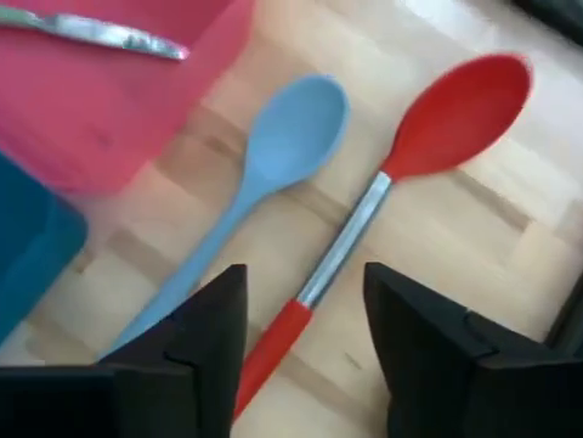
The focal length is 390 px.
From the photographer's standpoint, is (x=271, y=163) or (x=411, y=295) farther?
(x=271, y=163)

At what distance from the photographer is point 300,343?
0.261m

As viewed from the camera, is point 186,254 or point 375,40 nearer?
point 186,254

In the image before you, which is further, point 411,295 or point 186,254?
point 186,254

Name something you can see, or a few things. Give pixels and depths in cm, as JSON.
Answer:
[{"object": "red spoon", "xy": [424, 159], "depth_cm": 27.9}, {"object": "grey-blue spoon", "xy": [255, 183], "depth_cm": 25.9}]

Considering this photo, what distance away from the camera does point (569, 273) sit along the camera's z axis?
0.282 m

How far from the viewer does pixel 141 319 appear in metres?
0.249

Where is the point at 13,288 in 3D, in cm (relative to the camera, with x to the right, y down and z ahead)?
(-16.0, 4.0, 21.9)

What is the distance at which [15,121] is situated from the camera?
0.893 feet

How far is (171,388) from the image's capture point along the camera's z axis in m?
0.052

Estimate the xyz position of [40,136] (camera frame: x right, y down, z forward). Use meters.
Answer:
(-0.179, -0.058, 0.272)

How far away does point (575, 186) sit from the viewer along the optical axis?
0.293m

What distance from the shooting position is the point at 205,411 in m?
0.066

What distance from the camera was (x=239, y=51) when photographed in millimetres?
291

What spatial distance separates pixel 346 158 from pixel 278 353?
0.141 metres

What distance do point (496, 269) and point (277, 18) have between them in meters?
0.243

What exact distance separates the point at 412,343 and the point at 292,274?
193mm

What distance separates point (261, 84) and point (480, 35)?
17.5 cm
